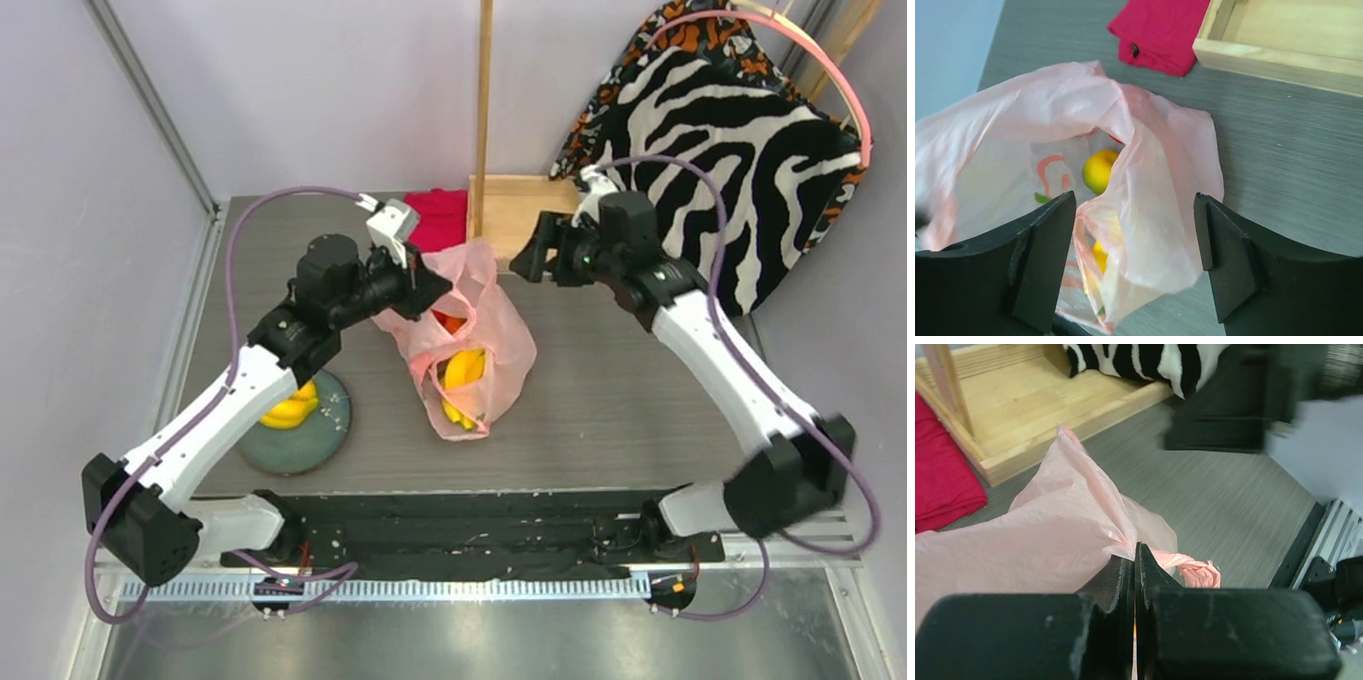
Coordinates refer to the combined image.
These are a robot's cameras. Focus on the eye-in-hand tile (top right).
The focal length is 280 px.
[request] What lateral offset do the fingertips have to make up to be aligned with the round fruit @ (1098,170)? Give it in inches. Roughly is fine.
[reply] Something like 2 in left.
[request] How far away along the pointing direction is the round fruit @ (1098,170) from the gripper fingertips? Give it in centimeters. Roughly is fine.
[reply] 17 cm along the approach axis.
